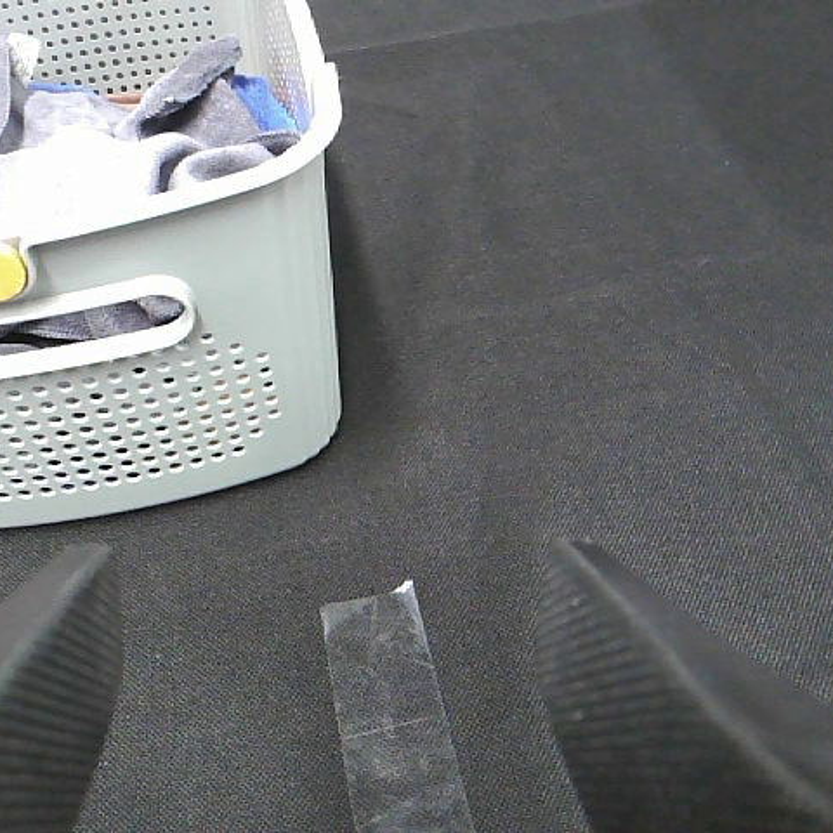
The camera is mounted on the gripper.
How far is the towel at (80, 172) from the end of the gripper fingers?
Approx. 14.0in.
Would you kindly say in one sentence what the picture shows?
The picture shows a perforated plastic basket of fabric items on a dark cloth-covered surface, seen from between two dark gripper fingers.
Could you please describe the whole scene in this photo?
A pale grey-green plastic basket with small holes and a handle opening stands at the upper left, filled with grey, white and blue fabric items. It rests on a surface covered in dark fabric, with a strip of clear tape stuck down in the foreground. Two dark, ridged gripper fingers reach in from the lower left and lower right.
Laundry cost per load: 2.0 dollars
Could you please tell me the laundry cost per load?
2.0 dollars
